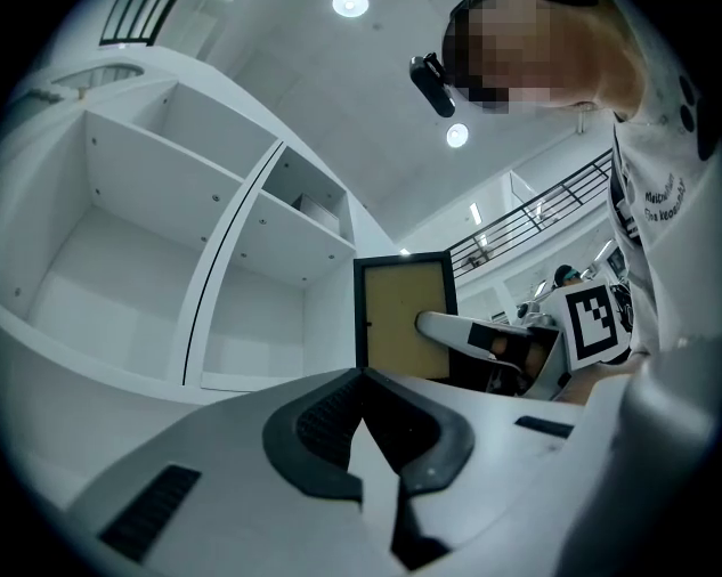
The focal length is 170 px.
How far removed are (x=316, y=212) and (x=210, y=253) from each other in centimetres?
28.1

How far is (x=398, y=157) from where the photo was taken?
3.115 meters

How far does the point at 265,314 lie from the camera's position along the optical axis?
1.371 ft

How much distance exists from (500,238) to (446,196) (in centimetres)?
168.6

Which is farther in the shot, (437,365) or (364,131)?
(364,131)

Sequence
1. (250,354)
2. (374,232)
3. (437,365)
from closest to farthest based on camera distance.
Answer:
1. (437,365)
2. (250,354)
3. (374,232)

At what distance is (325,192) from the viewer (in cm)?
56.7

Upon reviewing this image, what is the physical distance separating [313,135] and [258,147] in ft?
10.858

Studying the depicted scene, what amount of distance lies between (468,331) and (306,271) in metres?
0.427

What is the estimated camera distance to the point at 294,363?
1.392 ft

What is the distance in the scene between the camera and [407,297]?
0.186 meters

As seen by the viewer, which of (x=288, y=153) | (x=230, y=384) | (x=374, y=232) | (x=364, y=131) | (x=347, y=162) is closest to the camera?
(x=230, y=384)

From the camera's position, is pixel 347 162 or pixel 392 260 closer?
pixel 392 260

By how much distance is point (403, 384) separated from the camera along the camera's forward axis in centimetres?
8.1

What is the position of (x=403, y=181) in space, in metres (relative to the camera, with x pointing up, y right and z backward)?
(2.496, 0.983, -3.589)

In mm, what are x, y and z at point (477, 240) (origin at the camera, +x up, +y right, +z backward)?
(1213, 2910, -3753)

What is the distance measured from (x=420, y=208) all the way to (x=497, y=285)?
256.0 centimetres

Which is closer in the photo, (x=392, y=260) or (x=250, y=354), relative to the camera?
(x=392, y=260)

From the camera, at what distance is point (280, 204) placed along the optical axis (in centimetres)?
28.8

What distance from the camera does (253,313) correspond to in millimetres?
395

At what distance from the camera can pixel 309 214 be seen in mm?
374

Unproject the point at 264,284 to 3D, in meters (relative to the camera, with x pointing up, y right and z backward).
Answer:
(0.011, -0.271, -0.446)

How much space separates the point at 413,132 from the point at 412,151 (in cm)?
39.0
